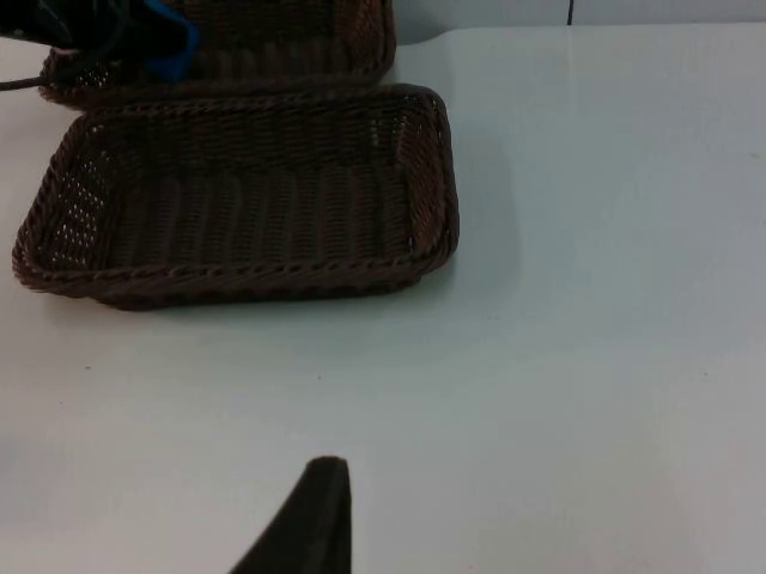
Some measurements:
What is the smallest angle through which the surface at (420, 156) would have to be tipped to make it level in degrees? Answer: 66
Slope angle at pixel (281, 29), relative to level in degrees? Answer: 76
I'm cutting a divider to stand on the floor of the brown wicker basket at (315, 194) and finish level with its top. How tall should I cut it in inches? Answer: 2.0
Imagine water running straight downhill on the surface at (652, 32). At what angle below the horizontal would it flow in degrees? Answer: 0
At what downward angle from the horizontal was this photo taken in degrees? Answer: 48
